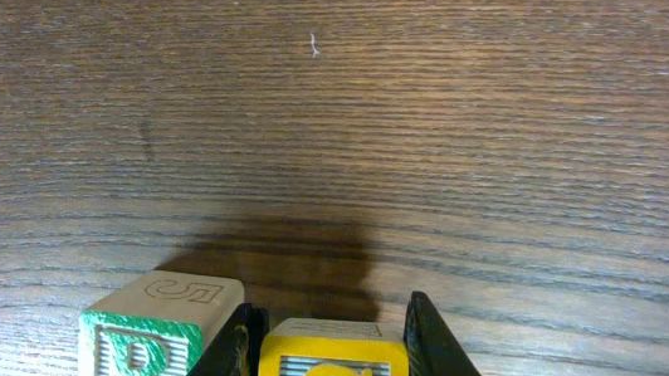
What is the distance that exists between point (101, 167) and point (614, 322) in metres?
0.15

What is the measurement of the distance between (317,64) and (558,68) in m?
0.06

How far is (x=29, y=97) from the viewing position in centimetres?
12.2

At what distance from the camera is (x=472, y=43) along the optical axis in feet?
0.36

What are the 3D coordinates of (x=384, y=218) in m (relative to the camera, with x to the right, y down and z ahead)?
(0.014, 0.008, 0.116)

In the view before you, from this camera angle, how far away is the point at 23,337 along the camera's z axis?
0.13m

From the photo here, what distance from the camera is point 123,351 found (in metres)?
0.09

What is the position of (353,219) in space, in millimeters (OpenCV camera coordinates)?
(5, 9, 116)

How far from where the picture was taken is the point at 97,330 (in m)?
0.09

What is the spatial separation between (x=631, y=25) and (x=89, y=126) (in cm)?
15.4

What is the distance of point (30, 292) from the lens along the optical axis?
0.13 meters

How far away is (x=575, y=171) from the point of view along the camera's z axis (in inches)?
4.33

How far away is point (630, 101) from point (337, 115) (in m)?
0.08

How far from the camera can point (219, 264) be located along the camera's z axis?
121 mm

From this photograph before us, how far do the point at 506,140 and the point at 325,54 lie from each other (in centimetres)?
5.5

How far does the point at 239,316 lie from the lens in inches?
3.26

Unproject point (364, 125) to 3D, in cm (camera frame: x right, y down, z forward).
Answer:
(0.8, -1.8, 11.4)

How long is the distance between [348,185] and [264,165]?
25 mm
